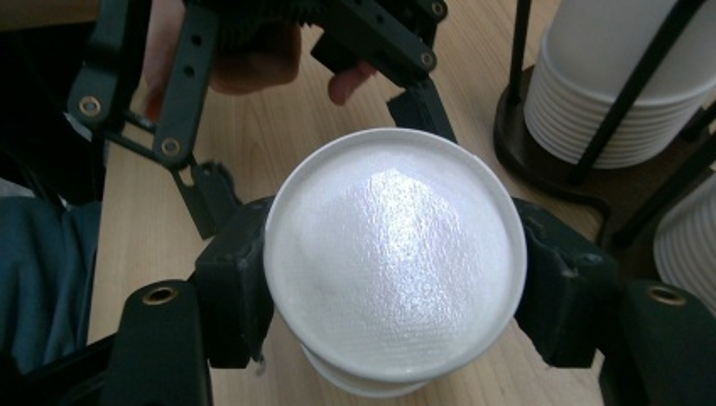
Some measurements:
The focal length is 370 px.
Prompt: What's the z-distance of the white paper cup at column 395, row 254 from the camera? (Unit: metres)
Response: 0.08

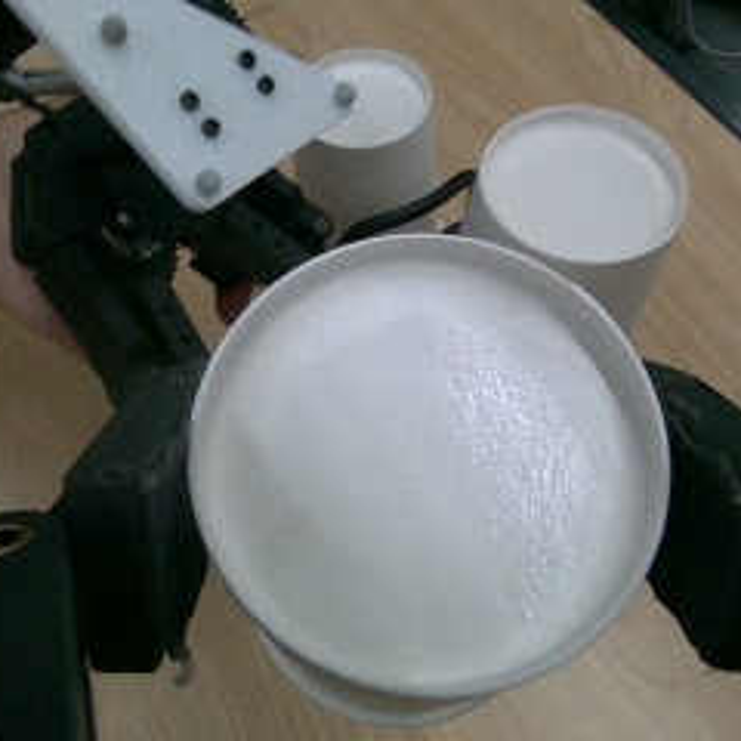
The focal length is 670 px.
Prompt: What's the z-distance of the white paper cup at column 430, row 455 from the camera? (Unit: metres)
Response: 0.08

